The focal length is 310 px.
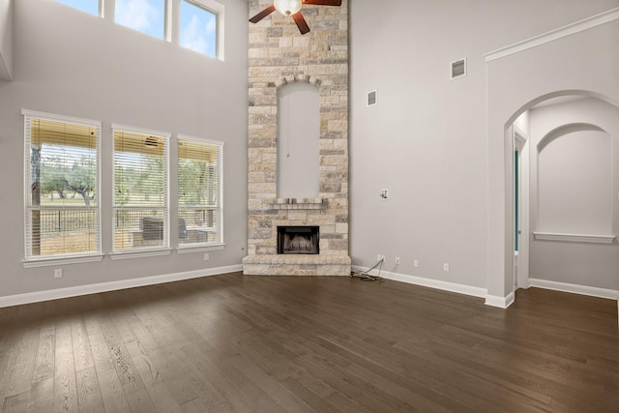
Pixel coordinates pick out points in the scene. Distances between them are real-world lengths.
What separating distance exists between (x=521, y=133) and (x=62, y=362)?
6.16 metres

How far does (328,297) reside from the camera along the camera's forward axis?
4328 millimetres

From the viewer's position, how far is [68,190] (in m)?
4.32

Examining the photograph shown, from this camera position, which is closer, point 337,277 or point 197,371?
point 197,371

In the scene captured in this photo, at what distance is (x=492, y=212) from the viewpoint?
4.03m

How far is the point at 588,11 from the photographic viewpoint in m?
3.36

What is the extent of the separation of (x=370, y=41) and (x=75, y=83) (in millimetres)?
4763

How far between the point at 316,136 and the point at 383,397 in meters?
4.84

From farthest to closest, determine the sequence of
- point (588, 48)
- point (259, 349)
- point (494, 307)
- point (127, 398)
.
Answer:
point (494, 307) > point (588, 48) > point (259, 349) > point (127, 398)

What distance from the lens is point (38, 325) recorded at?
10.9 ft

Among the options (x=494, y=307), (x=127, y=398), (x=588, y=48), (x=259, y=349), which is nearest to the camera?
(x=127, y=398)

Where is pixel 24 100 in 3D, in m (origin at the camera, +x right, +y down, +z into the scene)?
(-3.62, -1.35, 3.98)

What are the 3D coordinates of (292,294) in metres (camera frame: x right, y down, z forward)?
(-0.24, 1.25, 4.46)

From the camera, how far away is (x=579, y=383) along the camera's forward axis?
7.39 feet

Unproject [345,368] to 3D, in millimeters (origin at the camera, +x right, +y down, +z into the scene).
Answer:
(281, 1260, 2428)

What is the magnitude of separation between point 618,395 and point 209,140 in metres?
5.84

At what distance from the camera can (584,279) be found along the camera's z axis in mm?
4594

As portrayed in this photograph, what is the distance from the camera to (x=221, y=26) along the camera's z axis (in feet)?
19.5

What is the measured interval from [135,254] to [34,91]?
2536 millimetres

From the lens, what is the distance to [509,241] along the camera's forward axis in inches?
156

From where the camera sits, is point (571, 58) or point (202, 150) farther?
point (202, 150)

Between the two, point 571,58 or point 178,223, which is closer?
point 571,58

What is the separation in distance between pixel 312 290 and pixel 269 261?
1331 mm
